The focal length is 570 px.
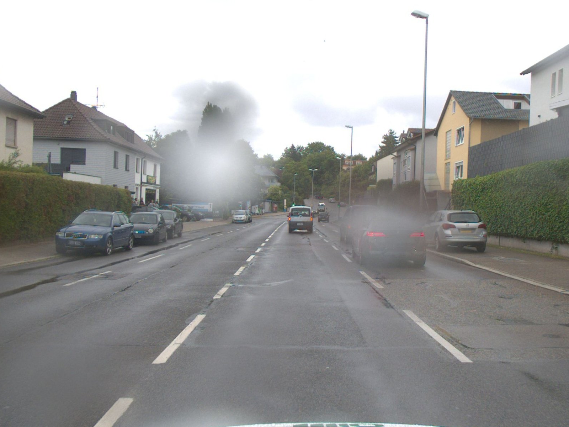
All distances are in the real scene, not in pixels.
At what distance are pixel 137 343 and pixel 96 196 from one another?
23.7 meters

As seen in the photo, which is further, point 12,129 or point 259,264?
point 12,129

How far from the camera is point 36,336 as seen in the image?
23.4 feet

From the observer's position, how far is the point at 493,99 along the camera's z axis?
49526 millimetres

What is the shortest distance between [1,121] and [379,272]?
24789 millimetres

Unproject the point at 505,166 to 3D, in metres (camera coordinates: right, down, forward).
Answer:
(9.90, -2.00, 25.33)

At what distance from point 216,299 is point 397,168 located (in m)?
68.9

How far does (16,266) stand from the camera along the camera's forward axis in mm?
16359

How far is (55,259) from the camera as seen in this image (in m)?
18.3

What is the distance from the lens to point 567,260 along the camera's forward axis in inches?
671

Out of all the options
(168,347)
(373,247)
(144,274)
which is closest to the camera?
(168,347)

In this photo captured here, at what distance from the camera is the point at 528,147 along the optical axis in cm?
2284

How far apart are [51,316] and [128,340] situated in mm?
2220

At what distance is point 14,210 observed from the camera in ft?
66.8

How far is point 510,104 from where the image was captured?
50.2 meters

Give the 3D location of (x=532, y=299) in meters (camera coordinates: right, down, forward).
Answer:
(4.45, 1.48, 10.14)

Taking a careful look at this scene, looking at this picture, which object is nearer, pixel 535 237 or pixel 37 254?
pixel 37 254

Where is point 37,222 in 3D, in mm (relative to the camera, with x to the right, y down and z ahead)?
(-9452, 317, 22415)

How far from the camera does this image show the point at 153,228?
25.8 m

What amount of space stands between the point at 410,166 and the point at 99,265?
56.0 metres

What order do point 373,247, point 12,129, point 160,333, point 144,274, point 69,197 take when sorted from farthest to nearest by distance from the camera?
point 12,129, point 69,197, point 373,247, point 144,274, point 160,333

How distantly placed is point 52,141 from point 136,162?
9.87 meters

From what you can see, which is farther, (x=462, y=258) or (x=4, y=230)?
(x=4, y=230)
